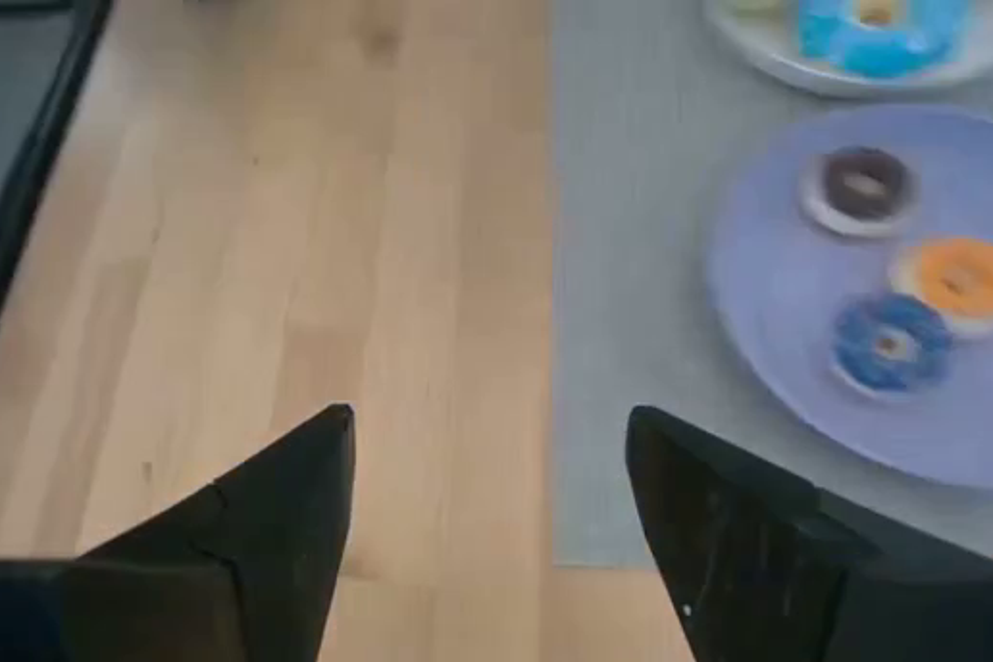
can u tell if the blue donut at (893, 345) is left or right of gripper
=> Right.
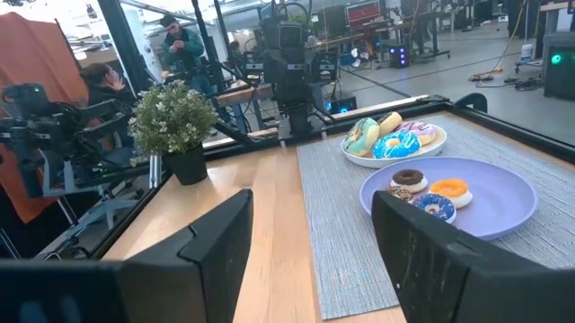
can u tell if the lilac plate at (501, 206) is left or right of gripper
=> Right.
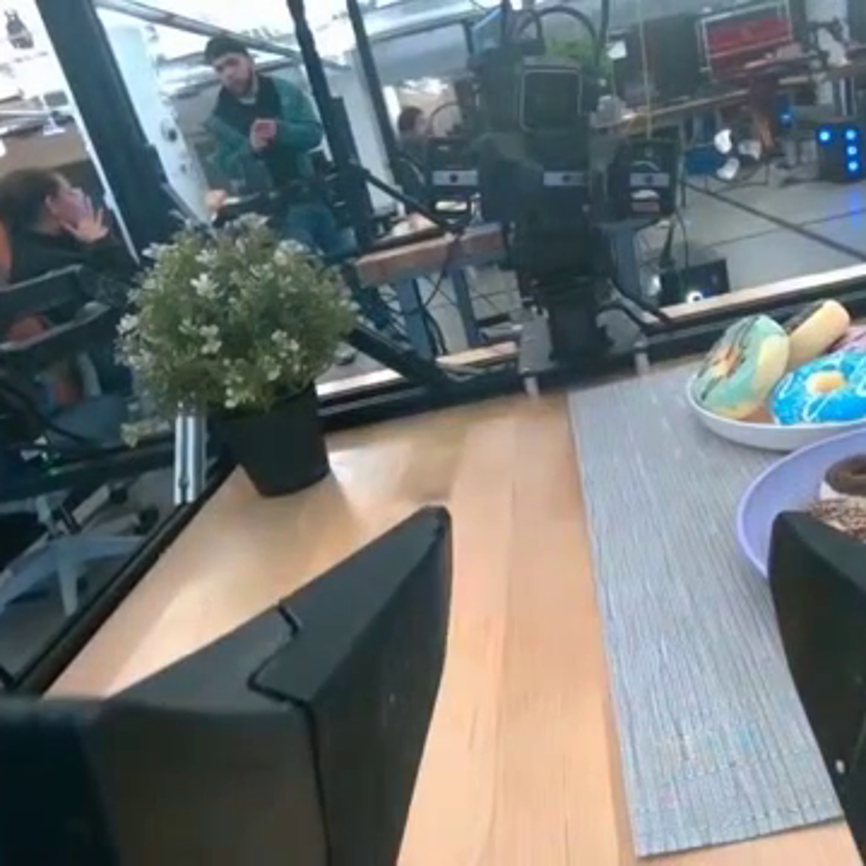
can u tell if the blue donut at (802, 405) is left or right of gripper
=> Right.
